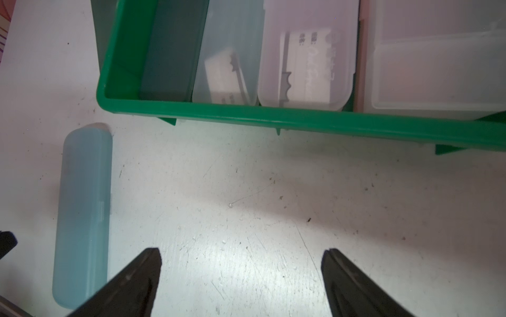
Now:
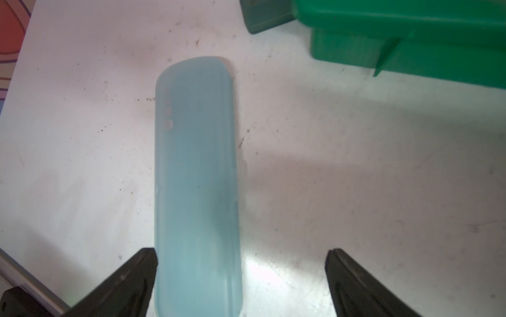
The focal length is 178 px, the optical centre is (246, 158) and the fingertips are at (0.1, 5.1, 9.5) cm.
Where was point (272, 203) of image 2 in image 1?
[137, 210]
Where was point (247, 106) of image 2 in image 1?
[122, 150]
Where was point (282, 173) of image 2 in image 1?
[142, 189]
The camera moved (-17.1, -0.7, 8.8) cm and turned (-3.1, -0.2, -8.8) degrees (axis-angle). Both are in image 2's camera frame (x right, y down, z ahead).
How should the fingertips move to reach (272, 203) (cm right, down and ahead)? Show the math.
In image 1: (137, 210)
Lens distortion: small
Corrected for the turn = (137, 210) rotated by (3.1, 0.2, 8.8) degrees = (133, 183)
Shift in x = 133 - 272 = -139 px
Pixels from centre = 133 - 246 = -113 px
Depth = (focal length * move right - pixels from centre * move ahead) / shift = (178 * (-17.1) - (-113) * 8.8) / (-139) = (-3043.8 - (-994.4)) / (-139) = -2049.4 / (-139) = 14.7 cm
Right of the camera ~ 2.2 cm
Down from the camera ~ 3.5 cm
Offset = (right, down, depth) - fingertips = (2.2, 3.5, 14.7) - (0.1, 5.1, 9.5) = (2.1, -1.6, 5.2) cm
Would closing now pinch that exact spot? no
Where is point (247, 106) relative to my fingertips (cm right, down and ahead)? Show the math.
In image 1: (122, 150)
Lens distortion: small
Corrected for the turn = (122, 150) rotated by (3.1, 0.2, 8.8) degrees = (126, 121)
Shift in x = 126 - 247 = -121 px
Pixels from centre = 126 - 246 = -120 px
Depth = (focal length * move right - pixels from centre * move ahead) / shift = (178 * (-17.1) - (-120) * 8.8) / (-121) = (-3043.8 - (-1056)) / (-121) = -1987.8 / (-121) = 16.4 cm
Right of the camera ~ 0.1 cm
Down from the camera ~ -4.4 cm
Offset = (right, down, depth) - fingertips = (0.1, -4.4, 16.4) - (0.1, 5.1, 9.5) = (0.0, -9.5, 6.9) cm
Would closing now pinch that exact spot? no
